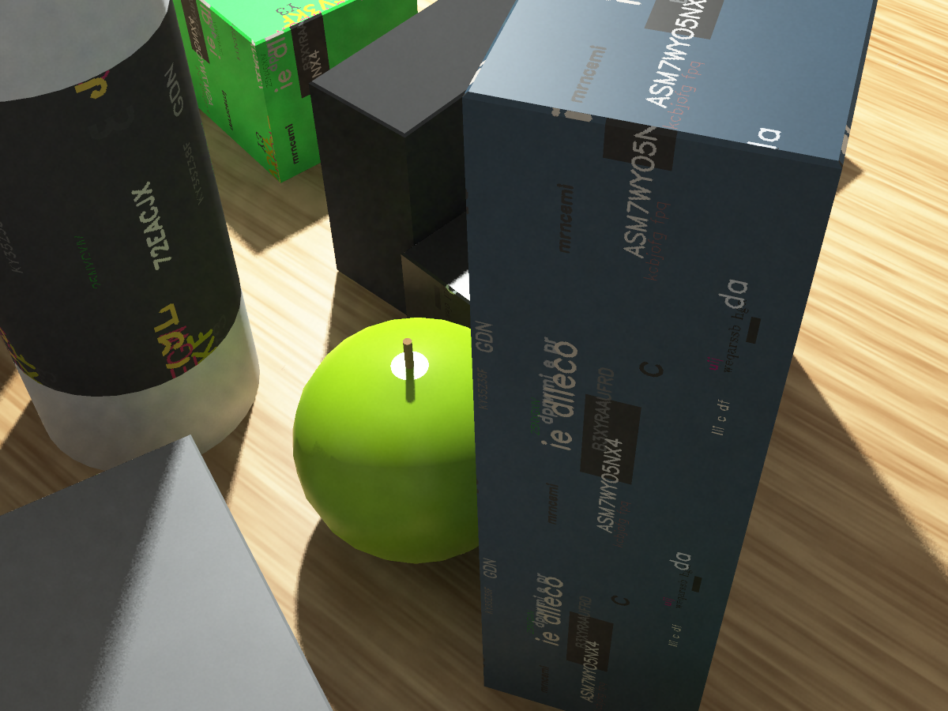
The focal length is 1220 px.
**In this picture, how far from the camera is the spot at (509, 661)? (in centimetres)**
33.1 centimeters

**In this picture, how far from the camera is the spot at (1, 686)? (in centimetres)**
29.2 centimeters

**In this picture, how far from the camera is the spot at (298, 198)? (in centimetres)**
48.8 centimeters

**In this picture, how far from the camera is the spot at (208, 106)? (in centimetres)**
51.6 centimeters

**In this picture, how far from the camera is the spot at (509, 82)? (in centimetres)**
19.3 centimeters

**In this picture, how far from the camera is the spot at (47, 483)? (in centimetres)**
39.9 centimeters

